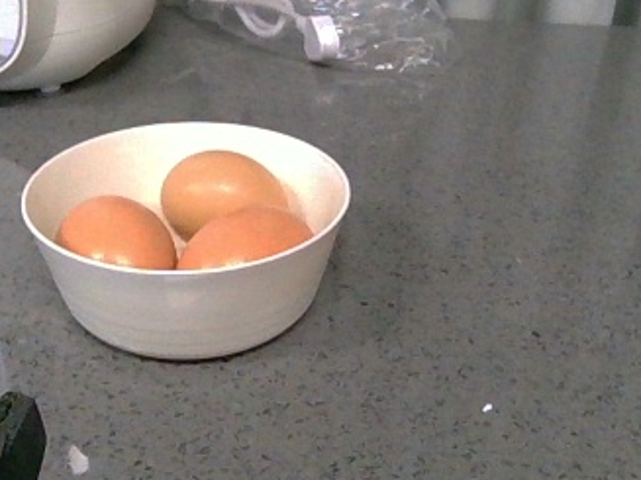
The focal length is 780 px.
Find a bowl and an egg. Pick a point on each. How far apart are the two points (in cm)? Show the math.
Bowl: pixel (208, 312), depth ≈ 25.0 cm
Egg: pixel (108, 228), depth ≈ 26.8 cm
Offset across the image ≈ 4.5 cm
Depth offset = 26.8 - 25.0 = 1.8 cm
Total distance = √(offset across the image² + depth offset²) = √(4.5² + 1.8²) = 4.8 cm
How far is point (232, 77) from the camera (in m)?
0.536
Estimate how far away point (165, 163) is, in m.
0.332
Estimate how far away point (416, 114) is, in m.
0.483
